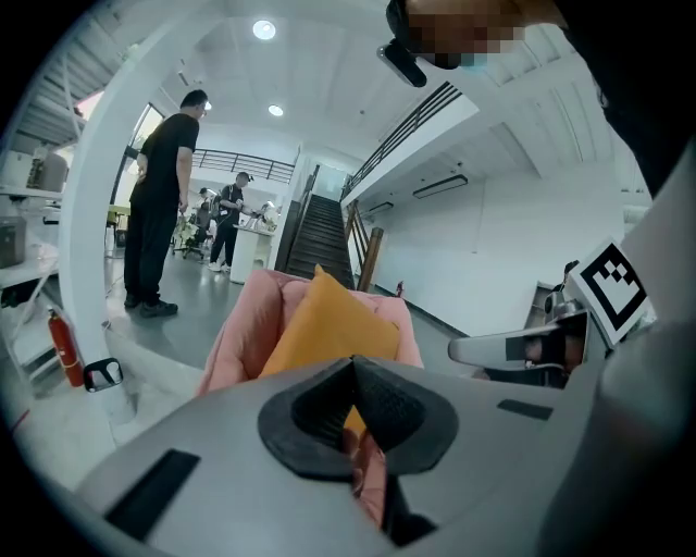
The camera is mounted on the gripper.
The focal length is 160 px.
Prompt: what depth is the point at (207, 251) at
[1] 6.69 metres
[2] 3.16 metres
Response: 2

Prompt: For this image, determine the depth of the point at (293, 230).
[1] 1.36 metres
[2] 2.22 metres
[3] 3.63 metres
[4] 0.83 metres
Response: 2

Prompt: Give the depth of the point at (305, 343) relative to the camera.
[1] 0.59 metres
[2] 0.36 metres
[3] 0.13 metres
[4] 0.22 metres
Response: 2

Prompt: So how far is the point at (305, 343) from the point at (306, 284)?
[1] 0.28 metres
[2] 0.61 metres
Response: 1

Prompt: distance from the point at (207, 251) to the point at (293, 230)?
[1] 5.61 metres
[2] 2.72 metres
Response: 2

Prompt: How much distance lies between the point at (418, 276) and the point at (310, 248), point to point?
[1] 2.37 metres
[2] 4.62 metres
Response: 1

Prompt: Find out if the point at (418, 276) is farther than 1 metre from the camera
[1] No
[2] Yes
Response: 2

